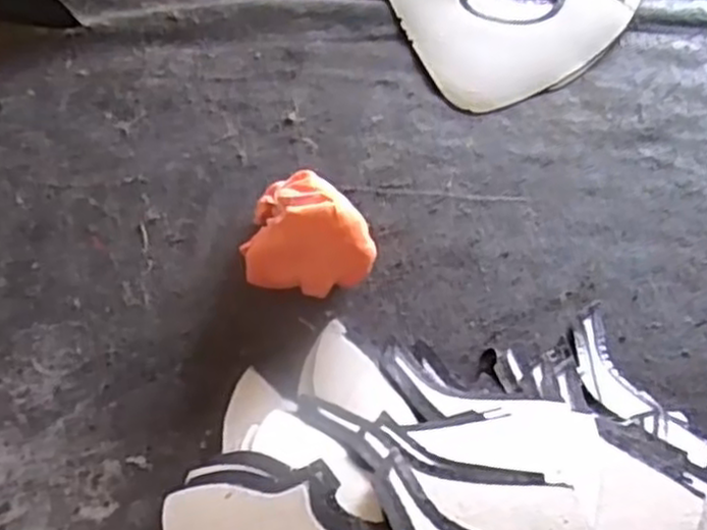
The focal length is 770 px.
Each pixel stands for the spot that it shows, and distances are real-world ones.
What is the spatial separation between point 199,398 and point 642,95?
0.365 metres

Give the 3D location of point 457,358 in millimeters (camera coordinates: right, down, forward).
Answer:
(55, 49, 402)

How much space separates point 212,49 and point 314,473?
343 mm

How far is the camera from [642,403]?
374mm

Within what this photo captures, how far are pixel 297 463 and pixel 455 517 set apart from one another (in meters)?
0.073

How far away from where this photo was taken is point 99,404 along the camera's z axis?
38.9 cm

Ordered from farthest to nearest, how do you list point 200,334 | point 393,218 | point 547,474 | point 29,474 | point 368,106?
1. point 368,106
2. point 393,218
3. point 200,334
4. point 29,474
5. point 547,474

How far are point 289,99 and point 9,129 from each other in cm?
17.6

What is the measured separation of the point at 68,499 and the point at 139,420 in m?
0.048

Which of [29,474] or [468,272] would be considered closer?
[29,474]

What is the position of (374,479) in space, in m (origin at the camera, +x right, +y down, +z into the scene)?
(0.009, 0.087, 0.310)

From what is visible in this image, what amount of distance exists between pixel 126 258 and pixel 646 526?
11.96 inches

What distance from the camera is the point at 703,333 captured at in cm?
41.5

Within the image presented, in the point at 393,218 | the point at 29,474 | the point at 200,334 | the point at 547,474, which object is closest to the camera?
the point at 547,474

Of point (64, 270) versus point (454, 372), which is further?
point (64, 270)

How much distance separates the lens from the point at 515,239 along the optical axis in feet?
1.480

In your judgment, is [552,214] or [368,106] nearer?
[552,214]

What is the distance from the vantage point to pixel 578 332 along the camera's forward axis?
1.343 ft

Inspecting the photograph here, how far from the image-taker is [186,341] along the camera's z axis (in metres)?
0.410

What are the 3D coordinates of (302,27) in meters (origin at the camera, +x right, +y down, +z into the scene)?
(-0.036, -0.169, 0.568)

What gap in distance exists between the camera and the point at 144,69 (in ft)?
1.772

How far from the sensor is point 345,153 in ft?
1.626

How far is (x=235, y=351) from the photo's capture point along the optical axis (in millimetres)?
407
